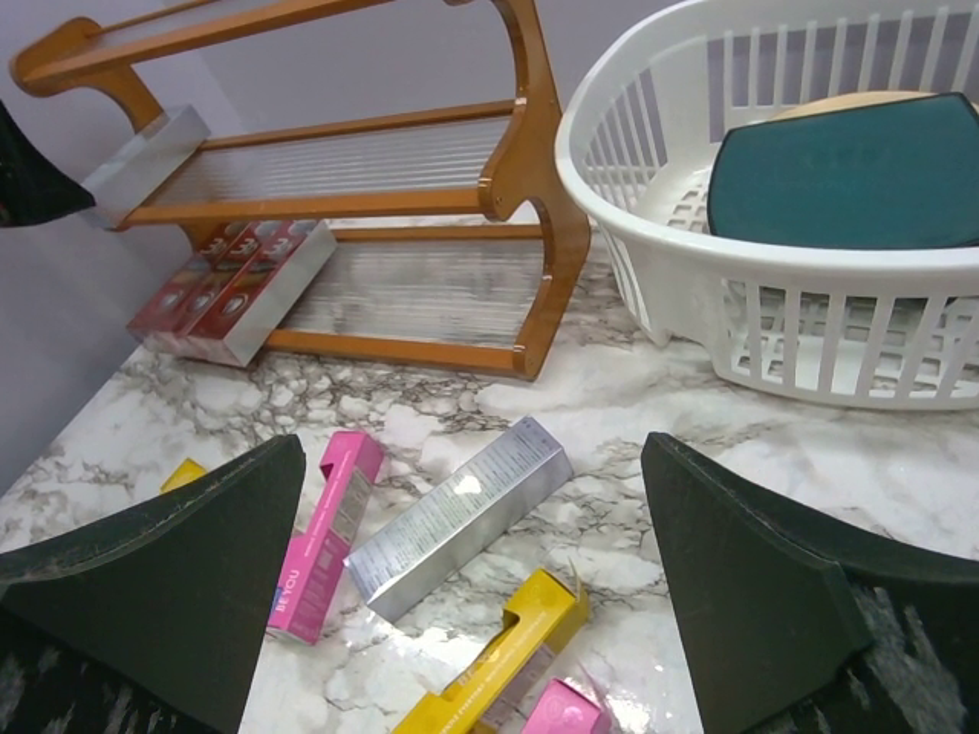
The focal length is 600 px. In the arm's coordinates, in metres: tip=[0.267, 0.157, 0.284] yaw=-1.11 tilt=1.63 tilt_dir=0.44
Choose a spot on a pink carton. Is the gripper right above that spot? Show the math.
Pink carton: pixel (352, 459)
Going straight down, the gripper lands at: (632, 718)
Error right in the picture ≈ -0.183 m
Error up in the picture ≈ 0.189 m
Picture right, in the arm's axes = (cos(yaw), sin(yaw)) = (cos(-1.11), sin(-1.11)) = (0.445, -0.896)
Picture up, in the arm's axes = (-sin(yaw), cos(yaw)) = (0.896, 0.445)
Move = error right × picture right + error up × picture up = -0.183 × (0.445, -0.896) + 0.189 × (0.896, 0.445) = (0.088, 0.248) m
New position = tip + move = (0.267, 0.157) + (0.088, 0.248) = (0.355, 0.405) m
Length of the move = √(0.088² + 0.248²) = 0.263 m
Lined up (within 0.02 m)? 0.263 ≥ 0.02, so no
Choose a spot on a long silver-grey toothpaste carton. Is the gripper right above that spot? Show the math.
Long silver-grey toothpaste carton: pixel (447, 528)
Going straight down, the gripper lands at: (632, 718)
Error right in the picture ≈ -0.100 m
Error up in the picture ≈ 0.114 m
Picture right, in the arm's axes = (cos(yaw), sin(yaw)) = (cos(-1.11), sin(-1.11)) = (0.445, -0.896)
Picture up, in the arm's axes = (-sin(yaw), cos(yaw)) = (0.896, 0.445)
Move = error right × picture right + error up × picture up = -0.100 × (0.445, -0.896) + 0.114 × (0.896, 0.445) = (0.058, 0.140) m
New position = tip + move = (0.267, 0.157) + (0.058, 0.140) = (0.325, 0.297) m
Length of the move = √(0.058² + 0.140²) = 0.152 m
Lined up (within 0.02 m)? 0.152 ≥ 0.02, so no
